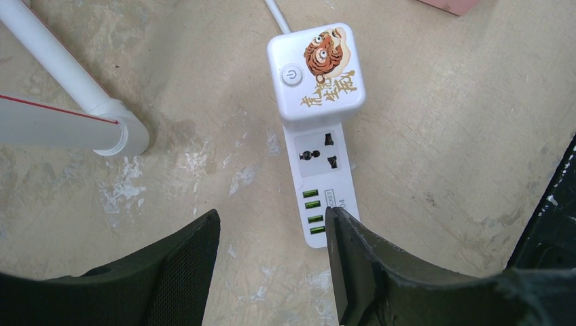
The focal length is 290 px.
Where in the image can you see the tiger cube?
(316,71)

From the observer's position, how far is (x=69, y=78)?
9.71 inches

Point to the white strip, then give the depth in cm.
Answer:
[325,183], 24.3 cm

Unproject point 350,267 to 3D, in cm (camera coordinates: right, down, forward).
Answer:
(1.9, 3.4, 9.6)

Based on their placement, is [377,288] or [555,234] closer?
[377,288]

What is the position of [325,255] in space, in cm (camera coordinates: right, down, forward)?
(3.1, 8.5, 27.5)

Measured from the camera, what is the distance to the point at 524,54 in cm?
27.0

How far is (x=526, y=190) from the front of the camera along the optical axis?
0.894ft

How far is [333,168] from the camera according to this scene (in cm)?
24.3

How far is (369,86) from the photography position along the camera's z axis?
0.27 meters

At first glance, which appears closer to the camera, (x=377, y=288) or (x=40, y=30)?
(x=377, y=288)

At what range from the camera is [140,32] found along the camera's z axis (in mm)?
273

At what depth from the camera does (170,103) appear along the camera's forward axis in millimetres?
274

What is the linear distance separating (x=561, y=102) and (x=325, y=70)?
0.815 ft

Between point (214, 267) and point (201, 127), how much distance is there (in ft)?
0.44

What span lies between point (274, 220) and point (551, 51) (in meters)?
0.30

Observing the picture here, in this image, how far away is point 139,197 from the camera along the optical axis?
27.6cm

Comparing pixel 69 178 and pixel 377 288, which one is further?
pixel 69 178

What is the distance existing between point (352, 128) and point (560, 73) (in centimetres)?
20.2
